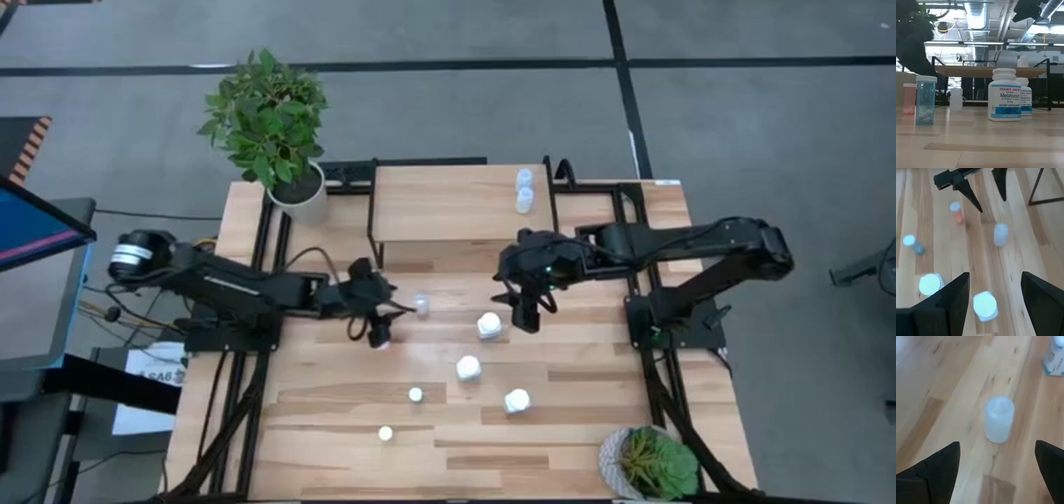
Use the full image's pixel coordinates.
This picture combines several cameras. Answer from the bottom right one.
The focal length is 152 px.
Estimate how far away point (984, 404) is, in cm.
23.4
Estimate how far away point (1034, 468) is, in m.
0.182
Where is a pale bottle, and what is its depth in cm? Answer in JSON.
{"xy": [998, 419], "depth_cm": 15.2}
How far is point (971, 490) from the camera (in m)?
0.174
